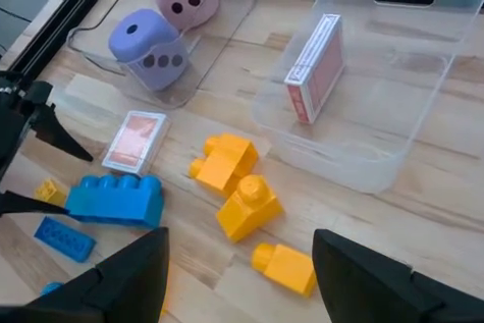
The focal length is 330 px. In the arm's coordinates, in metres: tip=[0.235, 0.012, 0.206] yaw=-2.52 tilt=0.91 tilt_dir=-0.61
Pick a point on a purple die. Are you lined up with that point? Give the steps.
Purple die: at (146, 45)
Spot straight below the gripper: (324, 313)
Error right in the image ~ -0.161 m
Error up in the image ~ 0.321 m
Image right, in the arm's axes = (cos(yaw), sin(yaw)) = (cos(-2.52), sin(-2.52)) = (-0.813, -0.582)
Image up, in the arm's axes = (-sin(yaw), cos(yaw)) = (0.582, -0.813)
Move = error right * image right + error up * image up = -0.161 * (-0.813, -0.582) + 0.321 * (0.582, -0.813) = (0.318, -0.167) m
New position = tip + move = (0.235, 0.012) + (0.318, -0.167) = (0.553, -0.155) m
Distance to move = sqrt(0.318**2 + (-0.167)**2) = 0.359 m
Lined up (within 0.02 m)? 0.359 >= 0.02, so no
